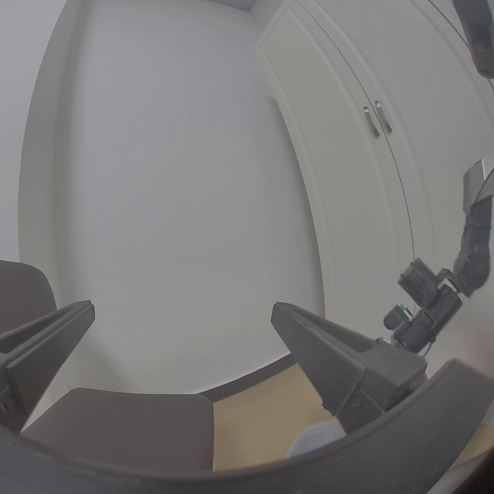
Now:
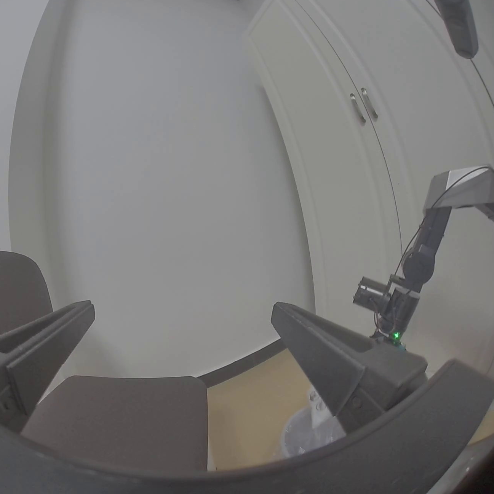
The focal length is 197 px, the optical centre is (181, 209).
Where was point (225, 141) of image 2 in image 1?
[237, 153]
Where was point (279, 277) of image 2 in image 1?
[289, 292]
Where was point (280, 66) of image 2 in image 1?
[292, 77]
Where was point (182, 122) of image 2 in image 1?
[194, 134]
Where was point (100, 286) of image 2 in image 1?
[107, 297]
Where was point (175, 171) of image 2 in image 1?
[185, 184]
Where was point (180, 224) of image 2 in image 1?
[190, 238]
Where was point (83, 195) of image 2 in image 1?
[94, 206]
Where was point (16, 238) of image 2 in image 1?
[23, 246]
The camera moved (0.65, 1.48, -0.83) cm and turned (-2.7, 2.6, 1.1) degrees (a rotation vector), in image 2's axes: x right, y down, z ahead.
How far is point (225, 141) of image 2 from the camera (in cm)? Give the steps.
In image 1: (237, 153)
Lens distortion: small
With the camera's turn undone = (237, 153) rotated by (2.7, -2.6, -1.1) degrees = (227, 143)
Disparity in x = 227 − 225 = 2 px, too small to triangulate
Depth ≈ 98.0 cm
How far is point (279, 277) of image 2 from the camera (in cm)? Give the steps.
In image 1: (289, 292)
Lens distortion: too large to triangulate
Depth ≈ 94.3 cm
